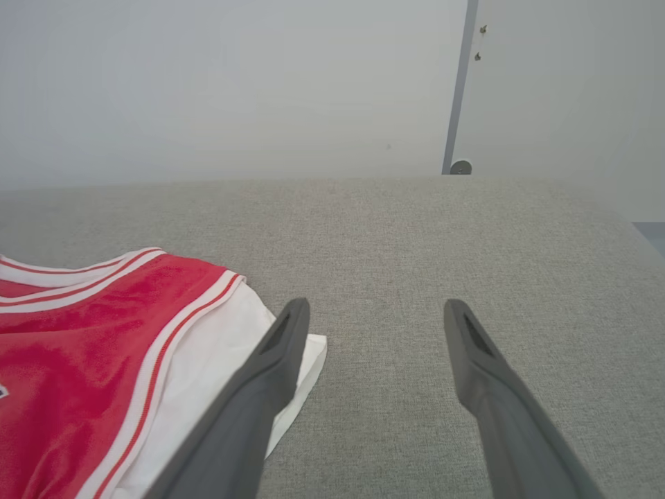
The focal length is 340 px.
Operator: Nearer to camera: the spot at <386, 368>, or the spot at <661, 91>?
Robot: The spot at <386, 368>.
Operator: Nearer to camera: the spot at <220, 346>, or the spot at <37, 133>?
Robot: The spot at <220, 346>.
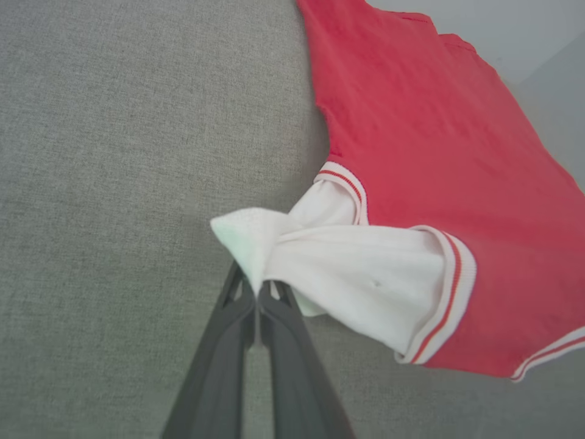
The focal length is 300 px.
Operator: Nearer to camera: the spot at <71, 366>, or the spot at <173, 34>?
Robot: The spot at <71, 366>.
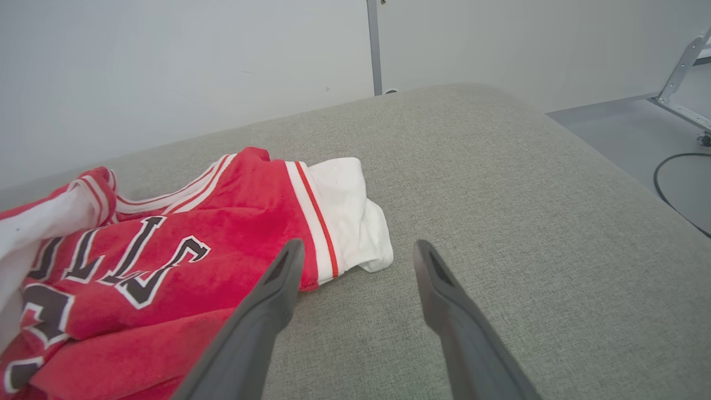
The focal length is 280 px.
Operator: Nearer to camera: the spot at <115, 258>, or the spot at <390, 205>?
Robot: The spot at <115, 258>.
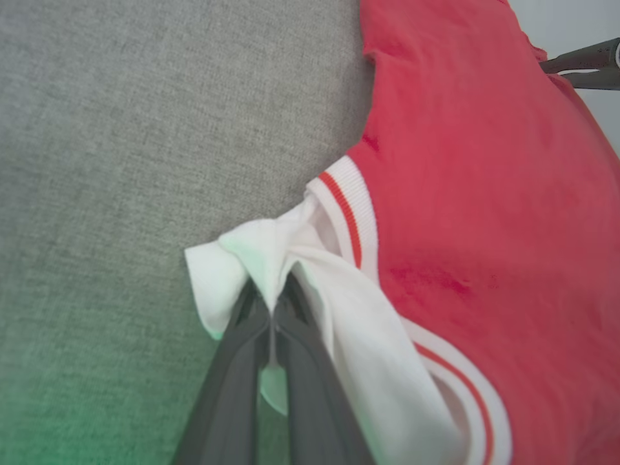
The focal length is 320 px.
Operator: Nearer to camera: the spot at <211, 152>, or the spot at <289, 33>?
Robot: The spot at <211, 152>.
